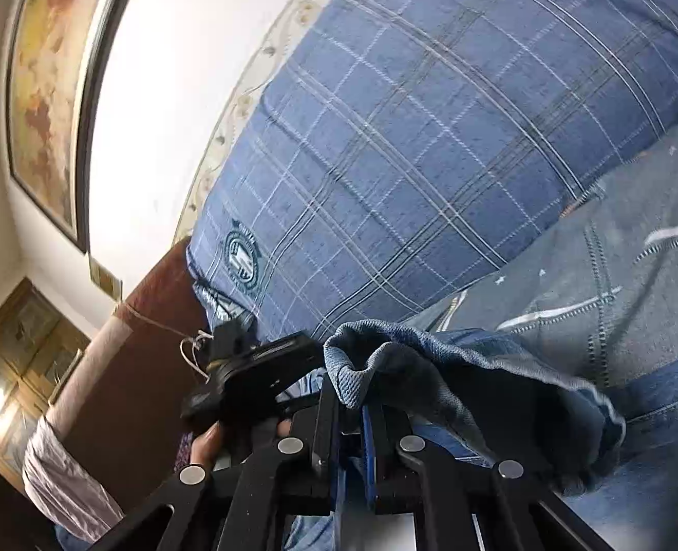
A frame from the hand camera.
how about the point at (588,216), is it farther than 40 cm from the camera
nope
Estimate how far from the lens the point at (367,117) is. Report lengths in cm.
40.0 cm
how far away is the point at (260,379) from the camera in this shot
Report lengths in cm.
24.3 cm
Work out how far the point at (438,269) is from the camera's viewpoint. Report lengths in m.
0.436 m
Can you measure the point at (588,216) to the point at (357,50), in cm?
36.2 cm
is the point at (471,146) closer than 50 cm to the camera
yep
